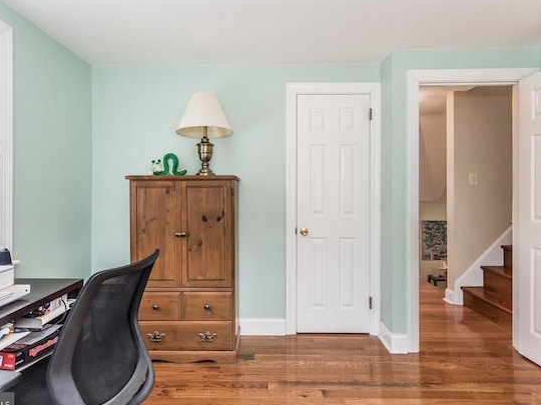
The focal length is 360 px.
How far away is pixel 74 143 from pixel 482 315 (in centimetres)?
404

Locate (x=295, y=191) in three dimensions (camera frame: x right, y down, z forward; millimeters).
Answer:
(206, -93, 3040)

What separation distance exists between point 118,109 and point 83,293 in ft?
7.85

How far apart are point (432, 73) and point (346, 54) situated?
0.66m

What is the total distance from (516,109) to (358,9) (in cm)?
156

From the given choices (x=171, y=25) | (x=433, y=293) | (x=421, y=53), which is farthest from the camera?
(x=433, y=293)

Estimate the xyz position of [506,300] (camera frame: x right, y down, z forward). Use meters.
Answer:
(2.20, 0.92, 3.39)

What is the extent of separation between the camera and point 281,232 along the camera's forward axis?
3.05 m

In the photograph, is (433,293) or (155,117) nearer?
(155,117)

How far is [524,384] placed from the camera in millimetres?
2300

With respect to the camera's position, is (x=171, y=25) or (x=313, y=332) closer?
(x=171, y=25)

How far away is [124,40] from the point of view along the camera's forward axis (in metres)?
2.54

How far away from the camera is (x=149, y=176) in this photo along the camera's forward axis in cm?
255

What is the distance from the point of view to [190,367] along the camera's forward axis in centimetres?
248

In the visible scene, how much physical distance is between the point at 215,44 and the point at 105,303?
82.1 inches

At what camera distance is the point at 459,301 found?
3958 millimetres

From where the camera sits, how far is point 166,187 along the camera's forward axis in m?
2.58

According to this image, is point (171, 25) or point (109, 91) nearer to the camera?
point (171, 25)

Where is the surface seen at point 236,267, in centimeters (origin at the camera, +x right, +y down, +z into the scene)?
(-28, 53, 295)

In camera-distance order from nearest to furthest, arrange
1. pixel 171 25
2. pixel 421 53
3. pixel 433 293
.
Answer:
pixel 171 25 → pixel 421 53 → pixel 433 293

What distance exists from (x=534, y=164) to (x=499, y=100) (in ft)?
5.84

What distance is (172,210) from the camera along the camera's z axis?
2578 millimetres

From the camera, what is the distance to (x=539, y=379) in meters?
2.36
